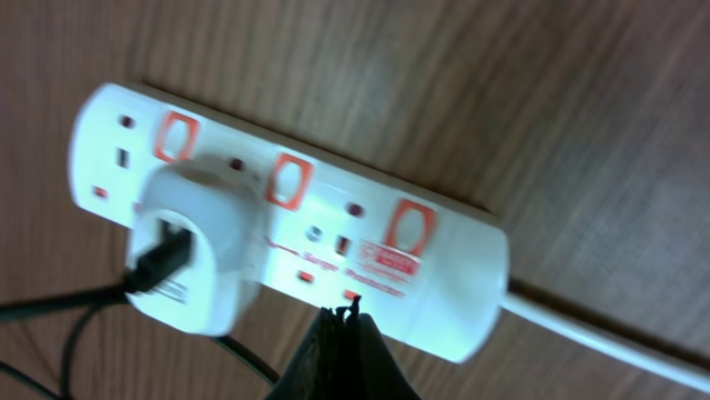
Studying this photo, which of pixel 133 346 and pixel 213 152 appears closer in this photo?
pixel 213 152

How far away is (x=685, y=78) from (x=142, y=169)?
22.7 centimetres

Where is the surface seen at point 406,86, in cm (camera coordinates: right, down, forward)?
(2.4, -4.8, 15.4)

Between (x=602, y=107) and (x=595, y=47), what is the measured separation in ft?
0.08

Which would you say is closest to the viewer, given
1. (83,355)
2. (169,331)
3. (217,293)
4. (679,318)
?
(217,293)

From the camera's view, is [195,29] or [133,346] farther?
[133,346]

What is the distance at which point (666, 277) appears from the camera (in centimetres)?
15.7

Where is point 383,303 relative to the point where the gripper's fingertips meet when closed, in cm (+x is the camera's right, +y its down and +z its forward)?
(1.4, 1.2, 6.6)

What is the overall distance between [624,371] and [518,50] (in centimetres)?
16.3

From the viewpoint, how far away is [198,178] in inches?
5.13

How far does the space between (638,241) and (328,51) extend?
158 mm

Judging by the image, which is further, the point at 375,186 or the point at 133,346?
the point at 133,346

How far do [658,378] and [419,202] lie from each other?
15.0 centimetres

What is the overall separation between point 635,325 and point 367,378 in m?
0.17

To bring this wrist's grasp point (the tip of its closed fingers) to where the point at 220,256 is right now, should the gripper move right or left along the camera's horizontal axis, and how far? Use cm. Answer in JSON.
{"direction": "left", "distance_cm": 4.8}

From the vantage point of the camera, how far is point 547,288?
170 millimetres

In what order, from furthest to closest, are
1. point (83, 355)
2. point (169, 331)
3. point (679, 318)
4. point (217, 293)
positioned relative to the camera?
point (83, 355), point (169, 331), point (679, 318), point (217, 293)

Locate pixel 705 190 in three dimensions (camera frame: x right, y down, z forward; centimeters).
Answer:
(14.3, -0.3, 14.5)

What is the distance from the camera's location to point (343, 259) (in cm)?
15.8

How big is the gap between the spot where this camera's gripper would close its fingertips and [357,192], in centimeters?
6.7

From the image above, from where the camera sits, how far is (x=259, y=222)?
0.476 ft

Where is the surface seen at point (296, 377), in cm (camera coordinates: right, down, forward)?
(-0.9, 3.0, 6.1)

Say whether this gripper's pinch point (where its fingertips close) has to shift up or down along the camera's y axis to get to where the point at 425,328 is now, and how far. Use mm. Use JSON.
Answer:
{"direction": "down", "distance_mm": 23}

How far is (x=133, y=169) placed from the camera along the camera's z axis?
16.7cm

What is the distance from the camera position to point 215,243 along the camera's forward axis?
0.422ft

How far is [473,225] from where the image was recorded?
0.15 m

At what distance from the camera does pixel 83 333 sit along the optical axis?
0.807 feet
